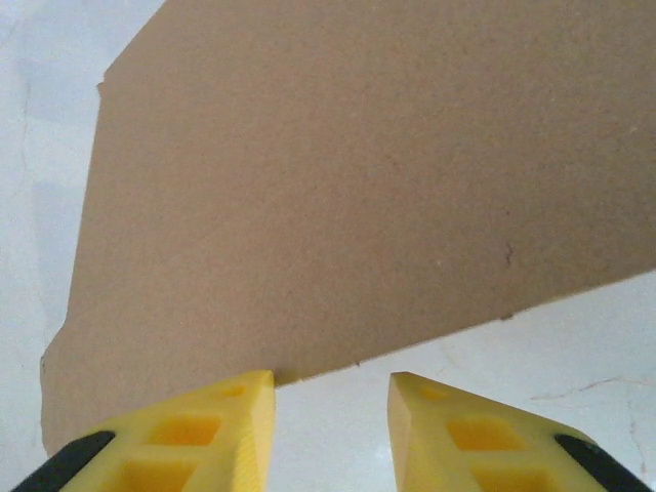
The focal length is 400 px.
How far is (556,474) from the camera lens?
5.5cm

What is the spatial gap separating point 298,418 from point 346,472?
0.04 metres

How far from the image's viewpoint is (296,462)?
24.3cm

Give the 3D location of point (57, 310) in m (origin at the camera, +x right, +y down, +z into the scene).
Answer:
(-0.255, 0.061, 0.379)

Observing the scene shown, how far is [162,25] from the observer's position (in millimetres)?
203

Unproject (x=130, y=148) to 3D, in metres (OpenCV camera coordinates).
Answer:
(-0.092, -0.046, 0.189)

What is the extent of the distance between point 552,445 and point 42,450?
502 mm

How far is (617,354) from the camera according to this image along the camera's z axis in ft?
0.53

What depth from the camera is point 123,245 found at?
0.17 metres

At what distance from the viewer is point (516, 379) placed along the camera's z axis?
0.590 ft

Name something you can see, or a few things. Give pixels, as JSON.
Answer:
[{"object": "lid", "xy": [359, 185]}]

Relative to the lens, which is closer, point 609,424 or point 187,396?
point 187,396

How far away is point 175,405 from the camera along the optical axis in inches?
2.87

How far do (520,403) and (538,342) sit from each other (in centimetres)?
2.9

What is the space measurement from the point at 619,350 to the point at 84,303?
22.5 centimetres

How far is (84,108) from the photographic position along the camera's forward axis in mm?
344

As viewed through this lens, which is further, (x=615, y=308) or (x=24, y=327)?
(x=24, y=327)

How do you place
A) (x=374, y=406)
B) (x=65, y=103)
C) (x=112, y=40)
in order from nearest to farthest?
(x=374, y=406)
(x=112, y=40)
(x=65, y=103)
